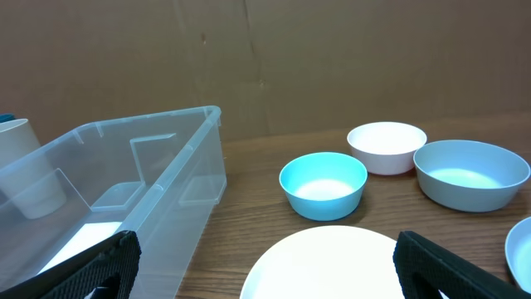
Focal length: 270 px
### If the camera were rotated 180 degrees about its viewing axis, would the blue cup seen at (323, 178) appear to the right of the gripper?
no

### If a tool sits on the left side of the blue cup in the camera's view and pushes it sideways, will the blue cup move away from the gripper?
yes

